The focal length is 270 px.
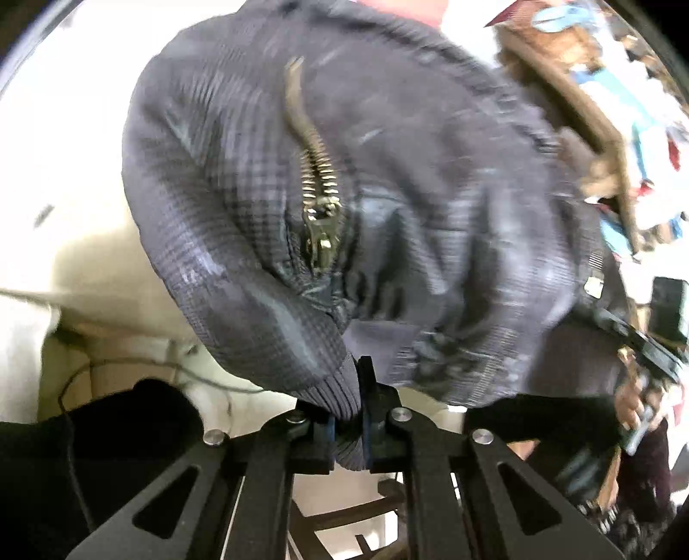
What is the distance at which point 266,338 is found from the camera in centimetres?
8.0

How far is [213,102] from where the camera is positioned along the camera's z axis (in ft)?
0.287

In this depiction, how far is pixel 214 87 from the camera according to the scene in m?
0.087

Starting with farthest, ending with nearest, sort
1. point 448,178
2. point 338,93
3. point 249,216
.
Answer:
point 448,178 > point 338,93 > point 249,216

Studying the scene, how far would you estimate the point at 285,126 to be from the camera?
98 millimetres

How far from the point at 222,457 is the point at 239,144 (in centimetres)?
11.4

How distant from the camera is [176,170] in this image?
78 millimetres

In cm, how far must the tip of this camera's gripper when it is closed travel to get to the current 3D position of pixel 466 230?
10.5

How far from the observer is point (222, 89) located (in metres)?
0.089

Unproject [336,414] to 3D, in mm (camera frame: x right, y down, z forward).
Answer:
(-2, 44, 92)

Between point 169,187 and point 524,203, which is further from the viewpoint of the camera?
point 524,203

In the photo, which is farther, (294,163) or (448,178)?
(448,178)

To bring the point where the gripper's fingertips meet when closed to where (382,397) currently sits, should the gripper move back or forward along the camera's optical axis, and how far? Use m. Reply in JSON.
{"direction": "back", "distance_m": 0.032}

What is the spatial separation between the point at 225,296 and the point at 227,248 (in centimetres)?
1.7

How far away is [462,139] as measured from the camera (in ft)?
0.505

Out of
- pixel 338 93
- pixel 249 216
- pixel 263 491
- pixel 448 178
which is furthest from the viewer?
pixel 448 178

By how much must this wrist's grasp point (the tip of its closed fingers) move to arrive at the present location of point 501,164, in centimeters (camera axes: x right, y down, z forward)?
(12.0, -13.4, 2.5)

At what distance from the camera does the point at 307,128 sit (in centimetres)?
10.3

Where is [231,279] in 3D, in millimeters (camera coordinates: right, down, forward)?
(-35, -5, 79)

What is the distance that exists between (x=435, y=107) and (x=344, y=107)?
81mm

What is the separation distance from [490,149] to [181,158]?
0.201 m

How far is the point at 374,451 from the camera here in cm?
7.1

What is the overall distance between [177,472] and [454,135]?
0.231 meters

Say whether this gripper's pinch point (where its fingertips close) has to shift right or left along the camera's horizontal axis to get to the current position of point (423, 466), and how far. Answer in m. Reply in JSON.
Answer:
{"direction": "right", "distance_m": 0.022}

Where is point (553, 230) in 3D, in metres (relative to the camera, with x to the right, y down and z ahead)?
(0.178, -0.055, 0.165)

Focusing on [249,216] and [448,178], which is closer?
[249,216]

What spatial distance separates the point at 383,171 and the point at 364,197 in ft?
0.069
